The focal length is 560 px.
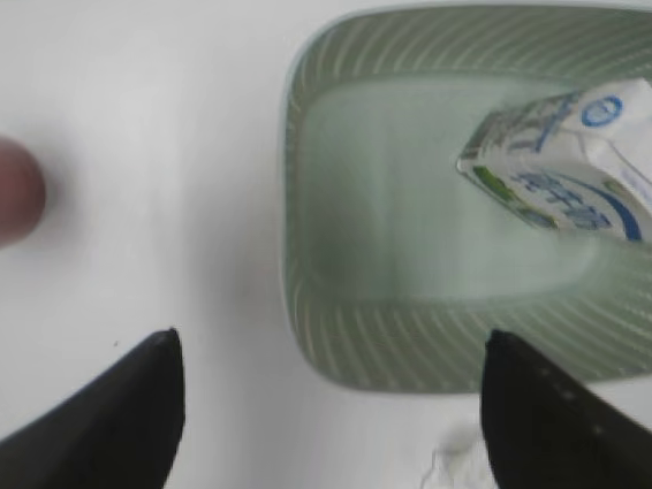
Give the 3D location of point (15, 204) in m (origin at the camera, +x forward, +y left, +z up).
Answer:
(0.257, 0.140, 0.018)

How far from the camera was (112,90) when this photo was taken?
0.294m

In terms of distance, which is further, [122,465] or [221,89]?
[221,89]

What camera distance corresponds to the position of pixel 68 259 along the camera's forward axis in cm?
30.5

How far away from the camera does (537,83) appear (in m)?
0.325

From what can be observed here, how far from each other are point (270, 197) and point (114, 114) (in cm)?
9.3

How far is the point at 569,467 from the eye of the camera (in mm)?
84

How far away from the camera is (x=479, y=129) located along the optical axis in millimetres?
313

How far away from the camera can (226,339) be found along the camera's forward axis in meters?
0.327

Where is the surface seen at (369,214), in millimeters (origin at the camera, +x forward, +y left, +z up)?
(320, -25, 17)

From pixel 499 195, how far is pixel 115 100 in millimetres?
211

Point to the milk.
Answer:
(581, 165)

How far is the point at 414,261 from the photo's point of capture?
12.98 inches

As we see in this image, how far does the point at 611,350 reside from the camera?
29.7cm

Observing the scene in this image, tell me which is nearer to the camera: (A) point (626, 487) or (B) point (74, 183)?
(A) point (626, 487)

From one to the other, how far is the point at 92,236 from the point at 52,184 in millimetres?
33

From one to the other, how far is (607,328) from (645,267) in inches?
1.69

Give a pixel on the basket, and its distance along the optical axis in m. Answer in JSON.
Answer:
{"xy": [332, 360], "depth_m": 0.272}

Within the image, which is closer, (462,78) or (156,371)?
(156,371)
